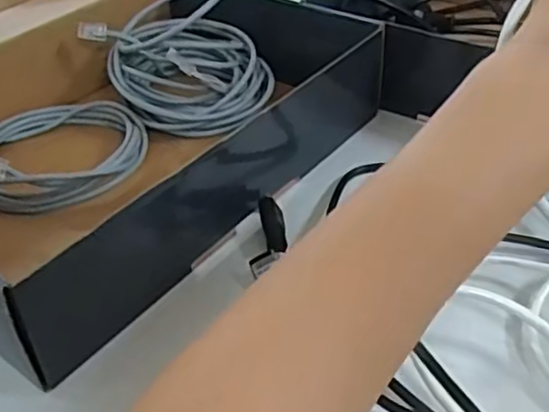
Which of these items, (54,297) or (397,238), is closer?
(397,238)

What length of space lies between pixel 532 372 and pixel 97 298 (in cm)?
24.6

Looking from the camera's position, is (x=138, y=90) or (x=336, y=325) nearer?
(x=336, y=325)

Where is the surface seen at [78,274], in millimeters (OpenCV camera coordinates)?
(-116, 40, 388)

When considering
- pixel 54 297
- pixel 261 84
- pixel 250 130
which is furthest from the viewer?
pixel 261 84

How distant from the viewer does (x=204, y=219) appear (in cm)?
46.3

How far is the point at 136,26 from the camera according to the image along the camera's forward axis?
54.2cm

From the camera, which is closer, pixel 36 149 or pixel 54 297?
pixel 54 297

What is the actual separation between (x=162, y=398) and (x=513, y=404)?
180mm

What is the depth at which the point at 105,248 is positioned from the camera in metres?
0.401

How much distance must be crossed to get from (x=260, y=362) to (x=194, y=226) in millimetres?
222

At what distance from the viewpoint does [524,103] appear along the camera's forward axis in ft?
0.752

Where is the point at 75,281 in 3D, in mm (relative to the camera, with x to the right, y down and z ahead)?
(-117, 44, 388)

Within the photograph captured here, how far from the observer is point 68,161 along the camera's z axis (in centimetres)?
55.6

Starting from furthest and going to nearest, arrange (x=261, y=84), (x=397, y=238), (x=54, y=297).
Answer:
(x=261, y=84)
(x=54, y=297)
(x=397, y=238)

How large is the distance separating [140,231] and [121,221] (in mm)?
18

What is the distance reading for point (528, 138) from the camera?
231 mm

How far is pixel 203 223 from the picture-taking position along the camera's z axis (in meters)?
0.463

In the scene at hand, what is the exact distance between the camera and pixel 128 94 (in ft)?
1.702

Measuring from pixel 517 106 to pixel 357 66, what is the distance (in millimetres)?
304

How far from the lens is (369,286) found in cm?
24.1

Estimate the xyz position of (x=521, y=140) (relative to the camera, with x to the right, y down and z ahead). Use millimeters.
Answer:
(85, -23, 231)
